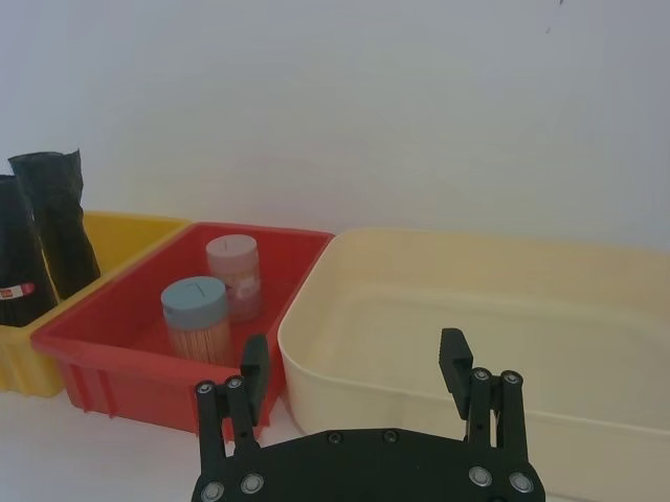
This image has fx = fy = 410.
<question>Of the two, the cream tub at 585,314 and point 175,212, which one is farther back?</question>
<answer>Point 175,212 sits farther back.</answer>
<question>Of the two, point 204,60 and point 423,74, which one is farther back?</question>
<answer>Point 204,60 sits farther back.</answer>
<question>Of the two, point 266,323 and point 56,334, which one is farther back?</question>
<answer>Point 266,323 sits farther back.</answer>
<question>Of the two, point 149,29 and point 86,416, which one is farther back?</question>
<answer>Point 149,29 sits farther back.</answer>
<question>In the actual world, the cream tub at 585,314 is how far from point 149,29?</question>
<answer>roughly 54.2 cm</answer>
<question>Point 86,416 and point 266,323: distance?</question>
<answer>Around 16.2 cm, point to point.</answer>
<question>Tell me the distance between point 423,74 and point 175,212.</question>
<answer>About 37.0 cm, straight-line.</answer>
